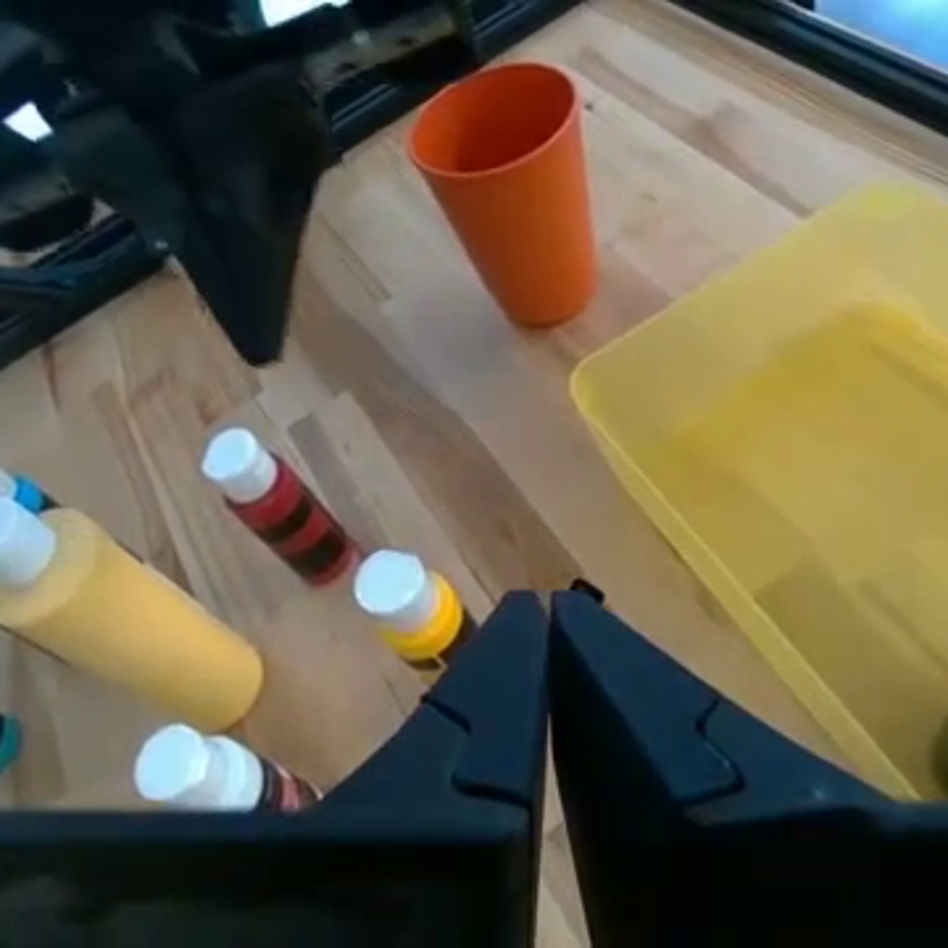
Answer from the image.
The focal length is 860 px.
> Jaw opening for the orange-red cup at (496, 132)? Give it in metres.
0.072 meters
> Figure out the length of the orange-red cup at (496, 132). Give it in metres.
0.131 meters
